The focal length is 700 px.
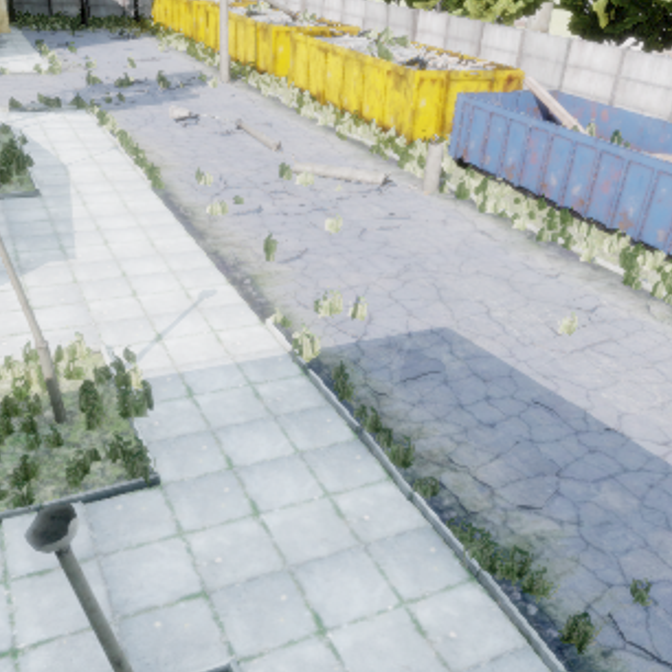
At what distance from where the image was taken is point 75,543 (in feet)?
26.9

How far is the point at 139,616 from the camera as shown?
736cm

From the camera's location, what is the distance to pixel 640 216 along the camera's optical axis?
1862 centimetres

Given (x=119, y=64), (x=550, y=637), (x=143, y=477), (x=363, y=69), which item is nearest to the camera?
(x=550, y=637)

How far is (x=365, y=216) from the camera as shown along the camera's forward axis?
779 inches

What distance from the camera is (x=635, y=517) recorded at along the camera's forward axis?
9376mm

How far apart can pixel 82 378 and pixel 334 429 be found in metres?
4.25

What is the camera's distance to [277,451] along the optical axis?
398 inches

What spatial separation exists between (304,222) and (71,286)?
263 inches

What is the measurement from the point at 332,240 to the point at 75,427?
367 inches

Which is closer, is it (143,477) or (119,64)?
(143,477)

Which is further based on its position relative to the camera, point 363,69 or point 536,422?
point 363,69

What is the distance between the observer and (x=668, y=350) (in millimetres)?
13848

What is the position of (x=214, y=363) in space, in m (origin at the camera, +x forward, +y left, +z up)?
(12.20, 2.13, -0.51)

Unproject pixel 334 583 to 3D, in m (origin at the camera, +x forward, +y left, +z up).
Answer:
(7.97, 0.02, -2.89)

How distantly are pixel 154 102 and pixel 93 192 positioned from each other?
13.1 metres

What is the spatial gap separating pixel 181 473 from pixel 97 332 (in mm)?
4480

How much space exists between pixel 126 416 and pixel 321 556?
12.6 ft

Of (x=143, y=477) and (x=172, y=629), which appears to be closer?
(x=172, y=629)

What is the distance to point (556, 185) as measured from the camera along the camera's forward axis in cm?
2123

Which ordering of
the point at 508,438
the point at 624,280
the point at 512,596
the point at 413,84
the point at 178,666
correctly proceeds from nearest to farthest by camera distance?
the point at 178,666 < the point at 512,596 < the point at 508,438 < the point at 624,280 < the point at 413,84

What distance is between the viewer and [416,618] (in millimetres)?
7599

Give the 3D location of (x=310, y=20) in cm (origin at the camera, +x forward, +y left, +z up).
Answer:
(4072, 146, 1736)
